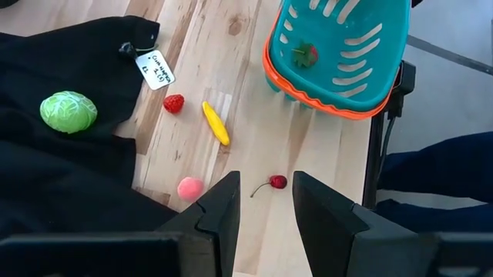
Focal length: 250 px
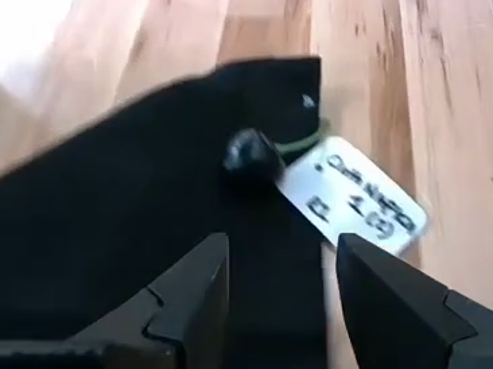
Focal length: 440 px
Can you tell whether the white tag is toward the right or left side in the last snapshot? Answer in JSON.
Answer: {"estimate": "right"}
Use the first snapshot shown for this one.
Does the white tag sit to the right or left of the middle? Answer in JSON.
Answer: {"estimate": "left"}
